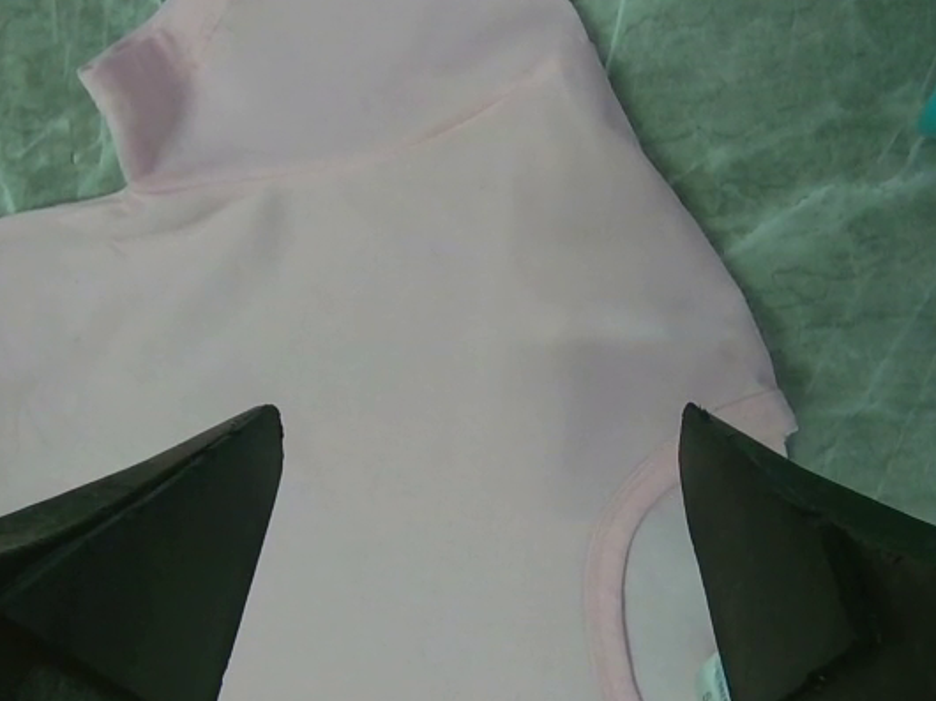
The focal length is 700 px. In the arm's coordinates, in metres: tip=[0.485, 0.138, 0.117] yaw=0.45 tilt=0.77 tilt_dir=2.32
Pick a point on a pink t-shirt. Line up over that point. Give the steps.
Pink t-shirt: at (391, 225)
Where the gripper would land: (569, 349)
Offset right in the picture: about -0.065 m
Offset up in the picture: about 0.044 m
Picture right, in the arm's axes = (cos(yaw), sin(yaw)) = (cos(0.45), sin(0.45)) = (0.900, 0.435)
Picture up, in the arm's axes = (-sin(yaw), cos(yaw)) = (-0.435, 0.900)
Move = offset right * picture right + offset up * picture up = -0.065 * (0.900, 0.435) + 0.044 * (-0.435, 0.900) = (-0.078, 0.011) m
New position = tip + move = (0.485, 0.138) + (-0.078, 0.011) = (0.407, 0.149) m
Length of the move = sqrt((-0.078)^2 + 0.011^2) = 0.079 m
Lined up already (within 0.02 m)? 0.079 >= 0.02, so no
